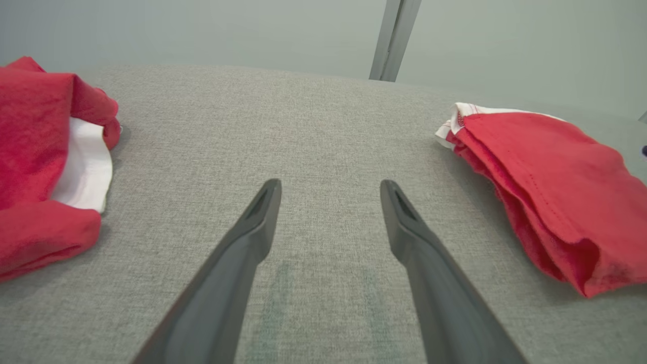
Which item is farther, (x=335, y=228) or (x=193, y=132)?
(x=193, y=132)

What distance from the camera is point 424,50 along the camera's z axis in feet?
2.012

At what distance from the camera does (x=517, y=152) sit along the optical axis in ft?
0.563

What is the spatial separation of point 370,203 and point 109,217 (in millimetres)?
168

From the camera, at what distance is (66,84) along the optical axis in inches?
5.44

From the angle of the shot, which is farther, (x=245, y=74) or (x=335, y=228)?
(x=245, y=74)

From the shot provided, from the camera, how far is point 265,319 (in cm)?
12.1

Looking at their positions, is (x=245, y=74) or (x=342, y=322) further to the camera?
(x=245, y=74)

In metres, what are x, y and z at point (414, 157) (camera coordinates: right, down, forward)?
(0.081, -0.016, 0.221)

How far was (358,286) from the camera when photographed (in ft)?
0.451

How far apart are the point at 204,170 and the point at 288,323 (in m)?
0.120

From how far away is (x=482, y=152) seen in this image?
0.582 feet

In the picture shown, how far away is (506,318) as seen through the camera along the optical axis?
0.441 feet

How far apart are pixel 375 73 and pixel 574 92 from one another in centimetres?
61.0

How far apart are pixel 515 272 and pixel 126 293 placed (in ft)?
0.736

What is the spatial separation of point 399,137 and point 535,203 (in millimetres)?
121

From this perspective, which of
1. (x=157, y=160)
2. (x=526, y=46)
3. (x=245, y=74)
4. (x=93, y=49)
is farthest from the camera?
(x=526, y=46)

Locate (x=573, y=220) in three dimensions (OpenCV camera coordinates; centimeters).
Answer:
(14.9, 2.7, 14.2)

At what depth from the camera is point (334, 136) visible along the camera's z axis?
22.9cm

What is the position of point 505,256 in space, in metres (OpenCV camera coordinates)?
(0.120, 0.054, 0.160)

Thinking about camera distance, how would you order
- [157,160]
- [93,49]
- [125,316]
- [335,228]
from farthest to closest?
[93,49] > [157,160] > [335,228] > [125,316]

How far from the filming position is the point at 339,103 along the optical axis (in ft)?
0.910

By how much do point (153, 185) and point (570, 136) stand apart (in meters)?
0.325
